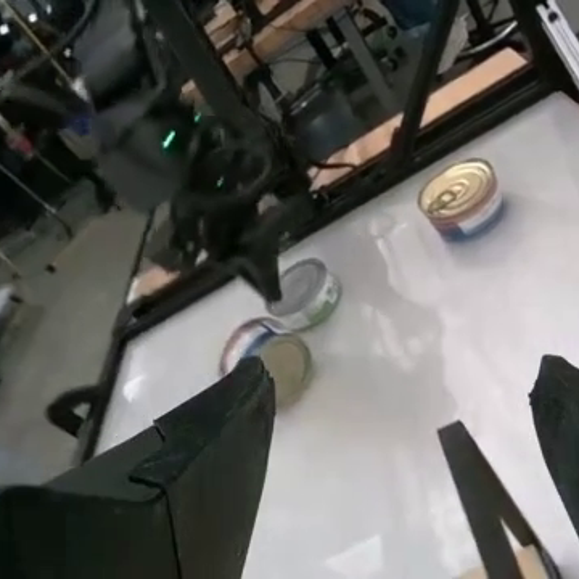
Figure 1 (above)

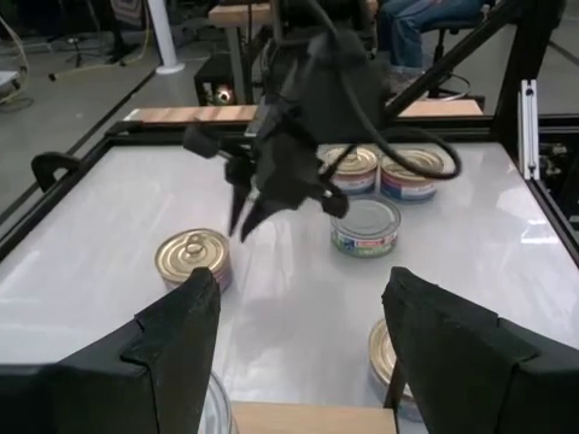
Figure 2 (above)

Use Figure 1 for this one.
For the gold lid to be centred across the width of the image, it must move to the left.
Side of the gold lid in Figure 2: left.
